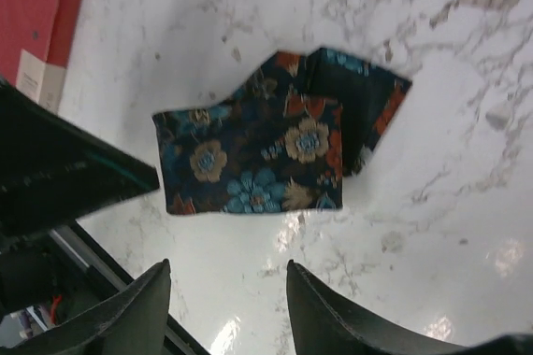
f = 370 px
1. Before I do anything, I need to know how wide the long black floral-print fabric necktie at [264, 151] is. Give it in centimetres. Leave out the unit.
13.2
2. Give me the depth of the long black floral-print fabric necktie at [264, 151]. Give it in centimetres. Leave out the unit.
19.6
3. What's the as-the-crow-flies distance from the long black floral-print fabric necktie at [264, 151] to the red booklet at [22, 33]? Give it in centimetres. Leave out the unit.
28.9
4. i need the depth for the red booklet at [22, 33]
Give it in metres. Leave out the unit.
0.336
